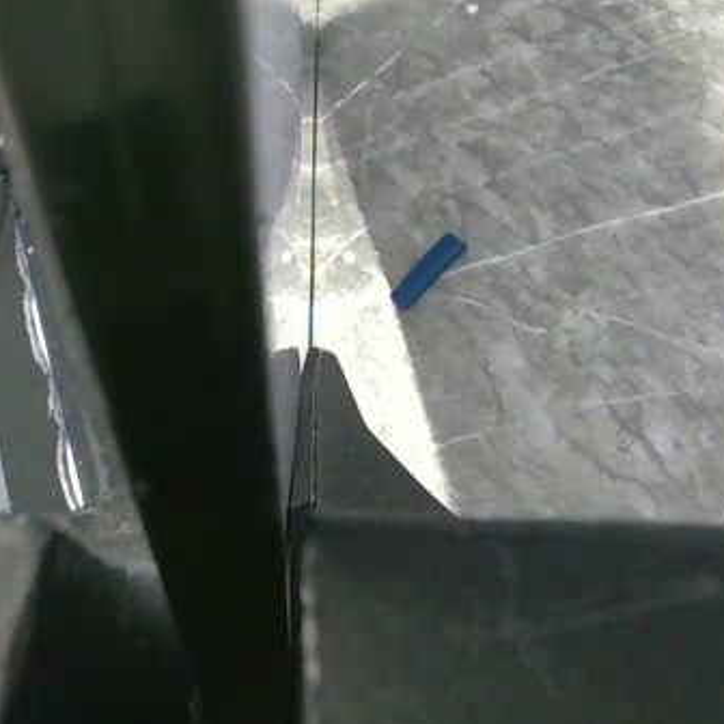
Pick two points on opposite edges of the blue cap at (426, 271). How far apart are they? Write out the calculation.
Physical size ~ 4.3 cm
Edge pixels: (395, 304), (459, 237)
Apparent size = sqrt((459 - 395)**2 + (304 - 237)**2) = 93 px
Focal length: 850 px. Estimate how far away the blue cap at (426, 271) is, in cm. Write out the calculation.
Depth = focal length * physical size / apparent size = 850 * 4.3 / 93 = 39.3 cm
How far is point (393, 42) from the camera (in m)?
0.45
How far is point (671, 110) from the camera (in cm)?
35.5
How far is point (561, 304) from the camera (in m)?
0.35
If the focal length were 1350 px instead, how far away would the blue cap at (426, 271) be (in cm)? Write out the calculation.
Depth = focal length * physical size / apparent size = 1350 * 4.3 / 93 = 62.4 cm
